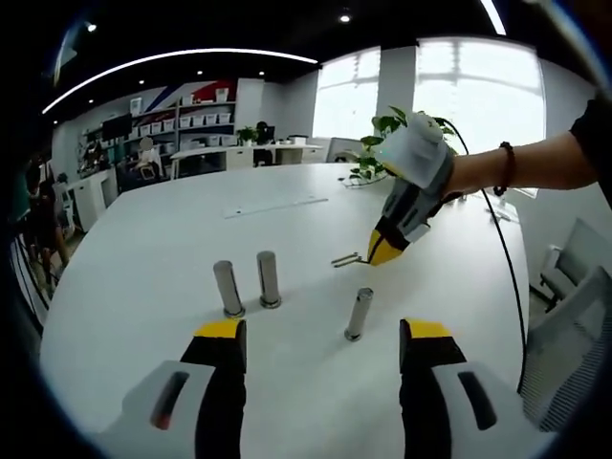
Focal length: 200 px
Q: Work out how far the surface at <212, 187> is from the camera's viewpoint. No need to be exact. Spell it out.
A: Sixty-four centimetres.
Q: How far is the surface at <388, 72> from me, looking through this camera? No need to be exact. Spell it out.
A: Two hundred twenty-one centimetres.
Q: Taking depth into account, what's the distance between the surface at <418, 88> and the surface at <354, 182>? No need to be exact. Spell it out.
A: Two hundred forty-seven centimetres.
